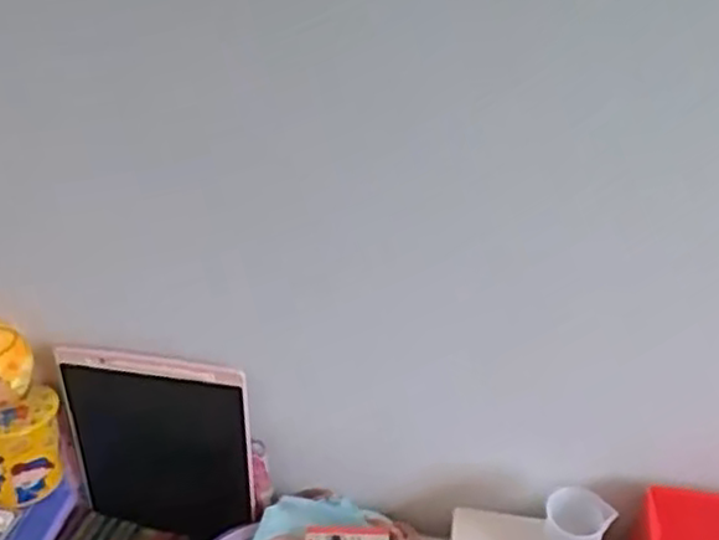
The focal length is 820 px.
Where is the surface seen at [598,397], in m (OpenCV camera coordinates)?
(0.224, 0.120, 0.752)

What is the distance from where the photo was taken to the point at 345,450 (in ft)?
2.710

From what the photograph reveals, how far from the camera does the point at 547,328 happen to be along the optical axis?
0.711m

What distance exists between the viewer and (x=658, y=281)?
68.4 centimetres

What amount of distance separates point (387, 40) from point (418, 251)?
23.9cm

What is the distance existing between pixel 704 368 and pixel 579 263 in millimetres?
173

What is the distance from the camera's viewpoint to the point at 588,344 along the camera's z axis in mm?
722

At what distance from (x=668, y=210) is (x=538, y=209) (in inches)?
4.43

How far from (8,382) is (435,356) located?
0.409 meters

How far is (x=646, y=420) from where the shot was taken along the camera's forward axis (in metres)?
0.757

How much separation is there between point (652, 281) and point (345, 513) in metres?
0.402

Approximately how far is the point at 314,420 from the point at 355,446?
0.054 m

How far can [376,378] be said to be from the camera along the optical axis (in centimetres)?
75.7

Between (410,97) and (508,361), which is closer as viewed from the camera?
(410,97)

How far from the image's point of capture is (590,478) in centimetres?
79.5

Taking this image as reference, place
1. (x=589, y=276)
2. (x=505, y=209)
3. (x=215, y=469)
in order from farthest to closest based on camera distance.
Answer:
(x=215, y=469) → (x=589, y=276) → (x=505, y=209)

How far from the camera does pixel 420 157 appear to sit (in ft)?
1.756

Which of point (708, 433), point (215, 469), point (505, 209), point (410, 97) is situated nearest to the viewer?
point (410, 97)

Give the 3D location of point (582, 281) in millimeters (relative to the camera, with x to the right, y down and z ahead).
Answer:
(186, 9, 678)

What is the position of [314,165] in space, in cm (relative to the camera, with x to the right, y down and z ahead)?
(-2.8, -6.5, 52.1)

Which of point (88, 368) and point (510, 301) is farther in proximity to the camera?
point (88, 368)

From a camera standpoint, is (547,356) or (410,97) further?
(547,356)

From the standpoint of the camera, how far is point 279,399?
0.787 m
